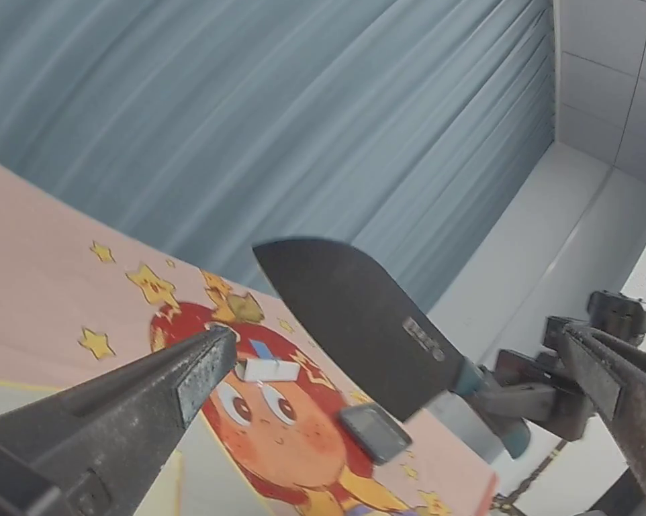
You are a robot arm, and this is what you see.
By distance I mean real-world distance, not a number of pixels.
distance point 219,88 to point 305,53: 0.3 meters.
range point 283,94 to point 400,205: 0.9 meters.
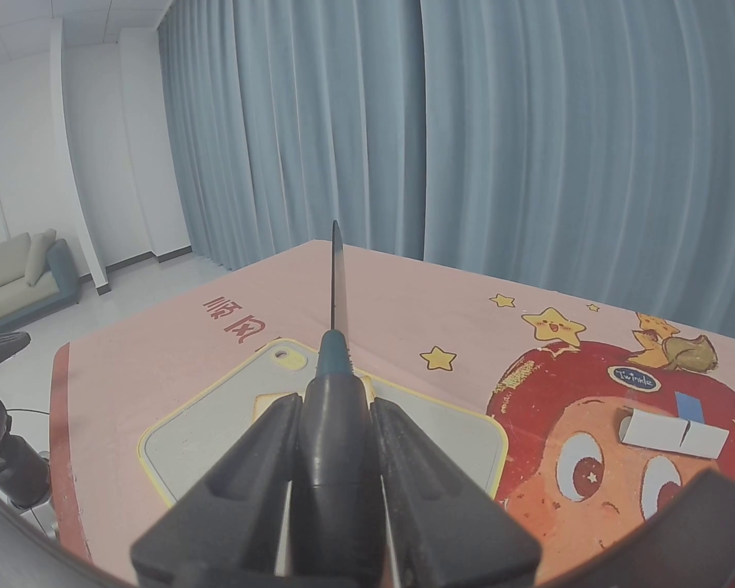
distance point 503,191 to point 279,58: 1.2 meters.
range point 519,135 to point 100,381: 1.1 meters.
